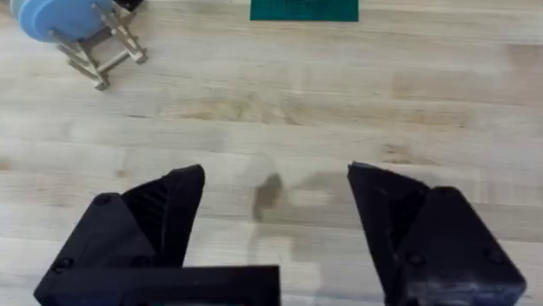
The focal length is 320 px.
Prompt: What distance separates the pale wooden dowel dish rack located at (102, 49) from the camera?
Response: 0.477 m.

Prompt: Let me check the distance from the upright light blue plate located at (56, 13) to the spot at pixel (63, 68).
Response: 0.110 m.

Prompt: closest to cam between the spot at pixel (374, 25) and the upright light blue plate located at (56, 13)?
Response: The upright light blue plate located at (56, 13).

Prompt: What's the depth to the spot at pixel (150, 143)?
Response: 0.453 m.

Prompt: Distance of the spot at pixel (63, 68) from the lens?
Response: 0.478 m.

Prompt: From this vantage point, how far off is the spot at pixel (348, 280)?
Response: 0.411 m.

Prompt: Compute the depth of the spot at pixel (49, 259) in camera coordinates.
Response: 0.437 m.

Prompt: Quick one: depth of the spot at pixel (34, 212)?
Response: 0.448 m.

